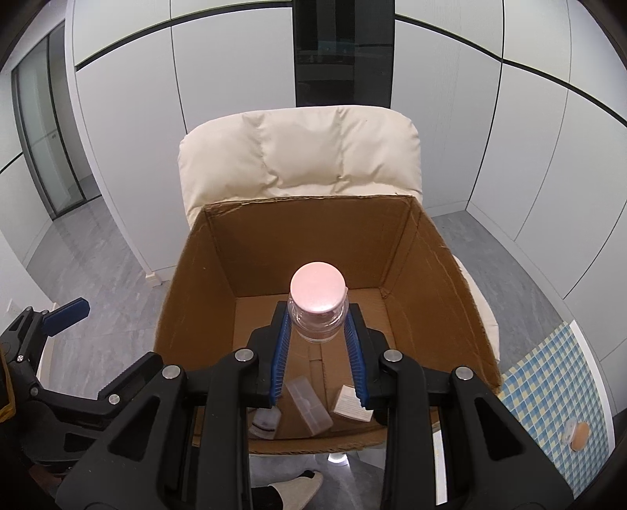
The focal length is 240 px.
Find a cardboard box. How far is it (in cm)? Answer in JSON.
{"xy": [245, 250], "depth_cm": 35.8}
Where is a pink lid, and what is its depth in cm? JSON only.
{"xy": [316, 287], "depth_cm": 9.3}
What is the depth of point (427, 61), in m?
0.68
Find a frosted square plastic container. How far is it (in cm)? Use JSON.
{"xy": [308, 402], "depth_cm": 24.9}
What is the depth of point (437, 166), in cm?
109.2
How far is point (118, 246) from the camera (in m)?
1.20
